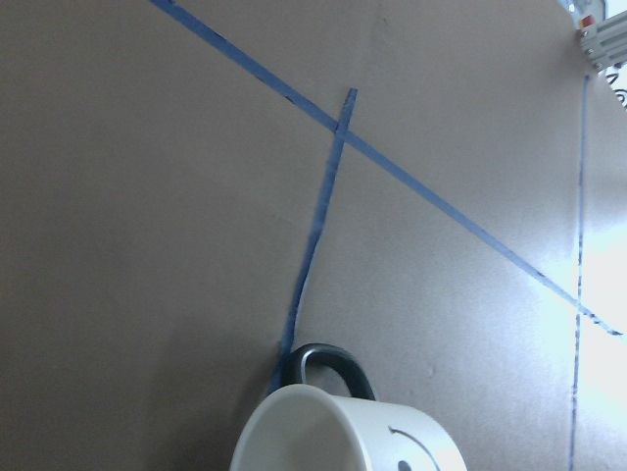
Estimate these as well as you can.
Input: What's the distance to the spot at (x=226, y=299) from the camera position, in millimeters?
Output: 252 millimeters.
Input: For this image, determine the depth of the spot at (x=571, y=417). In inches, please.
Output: 18.6 inches.
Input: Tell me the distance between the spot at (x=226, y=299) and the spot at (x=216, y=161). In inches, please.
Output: 3.1 inches.
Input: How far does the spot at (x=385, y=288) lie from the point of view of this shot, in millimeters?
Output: 330 millimeters.
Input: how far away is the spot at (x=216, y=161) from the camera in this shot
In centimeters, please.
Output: 26.0 centimeters.
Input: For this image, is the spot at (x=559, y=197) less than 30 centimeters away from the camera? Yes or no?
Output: No.
